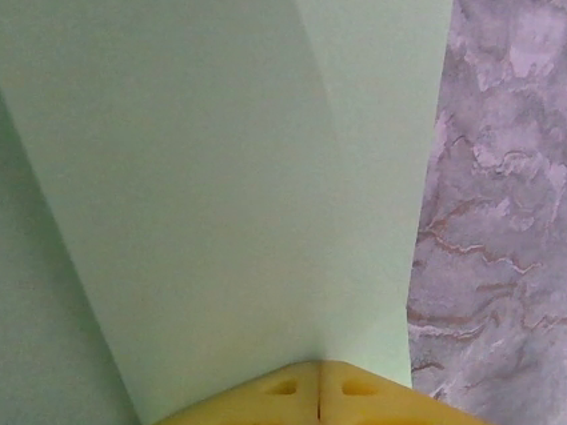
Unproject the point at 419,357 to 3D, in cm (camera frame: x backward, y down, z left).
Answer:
(-11.8, 3.3, -3.1)

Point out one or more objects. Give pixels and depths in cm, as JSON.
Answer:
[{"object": "paper", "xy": [196, 141], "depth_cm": 6.3}]

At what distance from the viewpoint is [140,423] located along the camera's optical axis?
7.2 cm

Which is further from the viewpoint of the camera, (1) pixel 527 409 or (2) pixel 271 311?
(1) pixel 527 409

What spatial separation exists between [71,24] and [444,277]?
90mm

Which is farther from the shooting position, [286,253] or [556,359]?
[556,359]

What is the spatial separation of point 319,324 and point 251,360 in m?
0.014

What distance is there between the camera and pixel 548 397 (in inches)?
7.58

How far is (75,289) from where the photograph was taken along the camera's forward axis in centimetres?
6.1

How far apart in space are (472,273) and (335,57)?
72 mm

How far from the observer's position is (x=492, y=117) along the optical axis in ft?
0.349

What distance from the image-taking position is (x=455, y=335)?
0.126 metres

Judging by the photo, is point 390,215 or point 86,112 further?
point 390,215

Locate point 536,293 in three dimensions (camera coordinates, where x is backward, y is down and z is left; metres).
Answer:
(-0.152, 0.024, -0.075)

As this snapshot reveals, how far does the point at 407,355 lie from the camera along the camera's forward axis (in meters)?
0.112

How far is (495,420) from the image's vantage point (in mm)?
163

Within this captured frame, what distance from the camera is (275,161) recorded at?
7.2 cm

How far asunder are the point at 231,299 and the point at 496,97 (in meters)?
0.070
